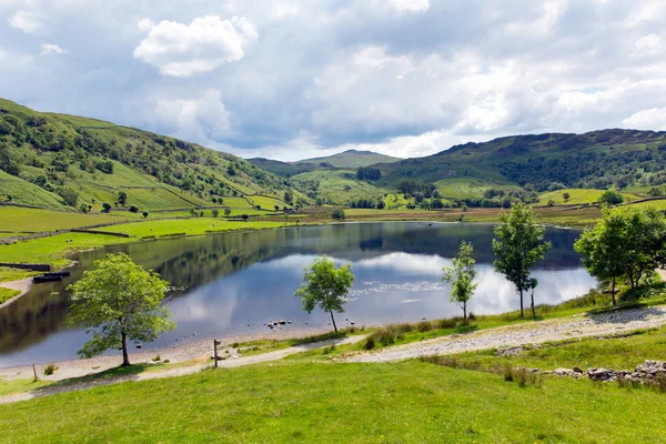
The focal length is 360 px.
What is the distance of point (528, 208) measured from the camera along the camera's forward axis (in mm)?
48750

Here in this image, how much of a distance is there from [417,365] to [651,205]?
4758 centimetres

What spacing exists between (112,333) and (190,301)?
137ft

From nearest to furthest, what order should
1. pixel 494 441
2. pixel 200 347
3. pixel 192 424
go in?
pixel 494 441
pixel 192 424
pixel 200 347

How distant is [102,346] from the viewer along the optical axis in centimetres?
3794

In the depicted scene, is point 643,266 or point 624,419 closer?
point 624,419

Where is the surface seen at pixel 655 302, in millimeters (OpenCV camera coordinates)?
(32392, 8084, 36656)

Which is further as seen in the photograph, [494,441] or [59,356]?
[59,356]

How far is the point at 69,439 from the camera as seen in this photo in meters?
17.5

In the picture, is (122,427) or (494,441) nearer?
(494,441)

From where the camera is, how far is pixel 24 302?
73688mm

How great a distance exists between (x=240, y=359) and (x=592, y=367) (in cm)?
3284

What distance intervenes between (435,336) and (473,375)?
61.1ft

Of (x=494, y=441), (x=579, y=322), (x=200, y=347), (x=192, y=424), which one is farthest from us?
(x=200, y=347)

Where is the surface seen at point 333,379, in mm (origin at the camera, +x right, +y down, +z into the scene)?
(36, 10256, 23828)

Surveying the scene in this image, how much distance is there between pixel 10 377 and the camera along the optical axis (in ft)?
136

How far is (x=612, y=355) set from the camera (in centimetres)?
2327

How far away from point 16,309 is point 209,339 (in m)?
42.8

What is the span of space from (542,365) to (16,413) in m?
34.7

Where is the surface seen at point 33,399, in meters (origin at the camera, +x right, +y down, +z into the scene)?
(-23.20, 13.73, 28.30)

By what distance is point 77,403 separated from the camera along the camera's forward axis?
24.8 m

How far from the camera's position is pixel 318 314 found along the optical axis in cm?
7038

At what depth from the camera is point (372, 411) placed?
17562 millimetres
